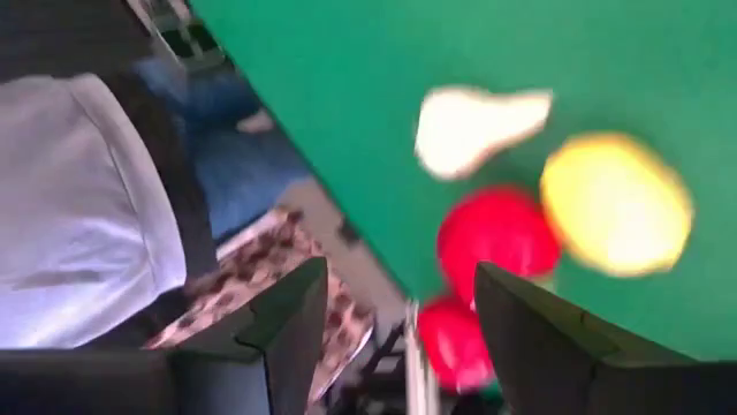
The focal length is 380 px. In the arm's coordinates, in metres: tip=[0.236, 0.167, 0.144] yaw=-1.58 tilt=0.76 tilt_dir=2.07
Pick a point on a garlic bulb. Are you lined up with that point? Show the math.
Garlic bulb: pixel (478, 127)
Going straight down, the gripper lands at: (563, 110)
Gap right in the image ~ -0.032 m
Gap up in the image ~ -0.009 m
Image right, in the arm's axes = (cos(yaw), sin(yaw)) = (cos(-1.58), sin(-1.58)) = (-0.009, -1.000)
Image up, in the arm's axes = (-sin(yaw), cos(yaw)) = (1.000, -0.009)
Move = gap right * image right + gap up * image up = -0.032 * (-0.009, -1.000) + (-0.009) * (1.000, -0.009) = (-0.009, 0.032) m
New position = tip + move = (0.236, 0.167) + (-0.009, 0.032) = (0.227, 0.199) m
Distance to move = sqrt((-0.009)**2 + 0.032**2) = 0.033 m
Lined up (within 0.02 m)? 0.033 >= 0.02, so no
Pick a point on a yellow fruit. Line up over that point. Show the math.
Yellow fruit: pixel (617, 206)
Going straight down, the gripper lands at: (563, 110)
Gap right in the image ~ 0.042 m
Gap up in the image ~ -0.020 m
Image right, in the arm's axes = (cos(yaw), sin(yaw)) = (cos(-1.58), sin(-1.58)) = (-0.009, -1.000)
Image up, in the arm's axes = (-sin(yaw), cos(yaw)) = (1.000, -0.009)
Move = gap right * image right + gap up * image up = 0.042 * (-0.009, -1.000) + (-0.020) * (1.000, -0.009) = (-0.020, -0.042) m
New position = tip + move = (0.236, 0.167) + (-0.020, -0.042) = (0.216, 0.125) m
Distance to move = sqrt((-0.020)**2 + (-0.042)**2) = 0.047 m
Already lined up (within 0.02 m)? 0.047 >= 0.02, so no
